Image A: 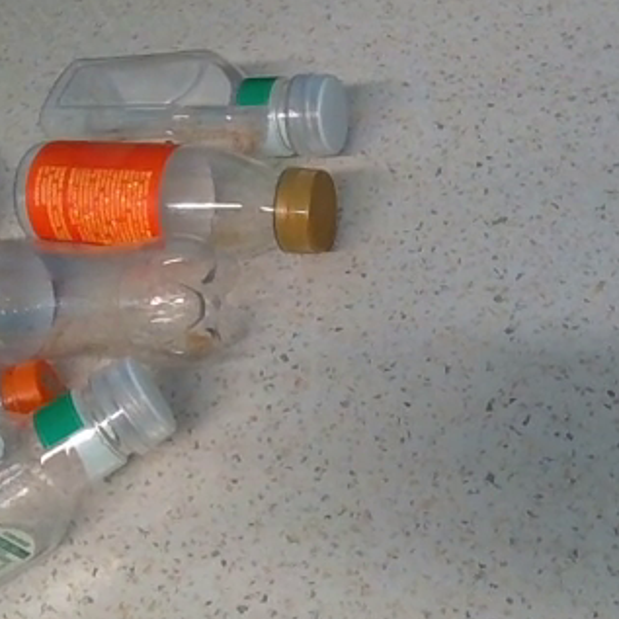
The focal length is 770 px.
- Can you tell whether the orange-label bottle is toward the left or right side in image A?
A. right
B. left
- B.
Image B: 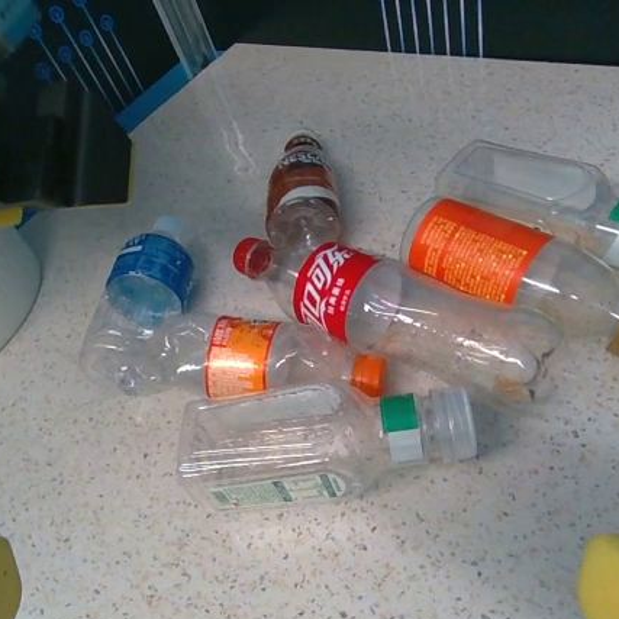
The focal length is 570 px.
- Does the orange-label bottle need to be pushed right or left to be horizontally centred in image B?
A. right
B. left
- B.
